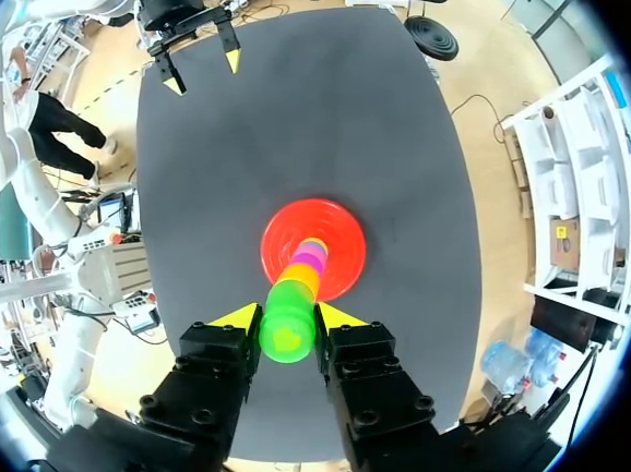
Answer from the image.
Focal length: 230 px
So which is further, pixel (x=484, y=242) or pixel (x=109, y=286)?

pixel (x=484, y=242)

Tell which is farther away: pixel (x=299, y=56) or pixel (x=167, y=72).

pixel (x=299, y=56)

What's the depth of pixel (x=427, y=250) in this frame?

about 37.4 cm

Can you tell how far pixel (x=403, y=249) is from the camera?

about 37.6 cm

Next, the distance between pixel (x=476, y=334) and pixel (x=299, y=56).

about 68.8 cm

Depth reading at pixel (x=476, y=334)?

about 37.4 cm

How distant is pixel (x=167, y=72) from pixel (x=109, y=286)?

about 54.9 cm

